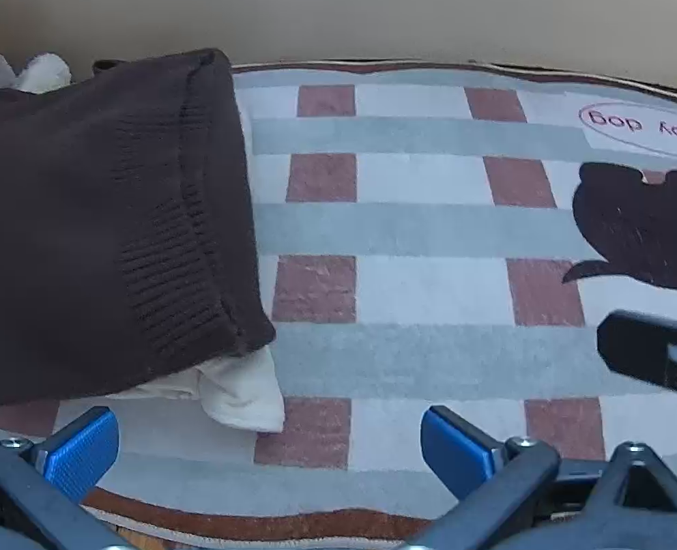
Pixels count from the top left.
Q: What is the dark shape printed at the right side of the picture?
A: A dark animal silhouette
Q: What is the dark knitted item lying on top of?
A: White fabric on a checkered mat
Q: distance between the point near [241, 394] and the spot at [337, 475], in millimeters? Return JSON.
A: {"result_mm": 88}
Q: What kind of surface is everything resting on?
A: It is a mat or rug with a checkered pattern of light blue, white and reddish-brown.
